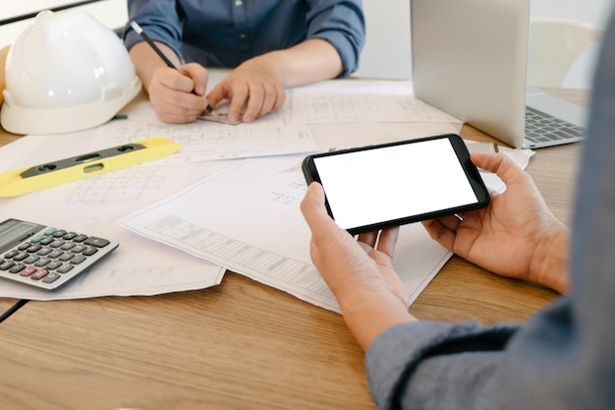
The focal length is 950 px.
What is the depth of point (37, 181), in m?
0.933
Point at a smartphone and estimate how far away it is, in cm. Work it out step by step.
Pixel: (398, 183)
Edges: (307, 183), (480, 177)
Size in pixels = √((480 - 307)² + (183 - 177)²) = 173 px
True size ≈ 14.6 cm
Depth = focal length · true size / size in pixels = 950 · 14.6 / 173 = 80.2 cm
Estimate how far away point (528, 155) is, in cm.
96.4
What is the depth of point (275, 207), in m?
0.875
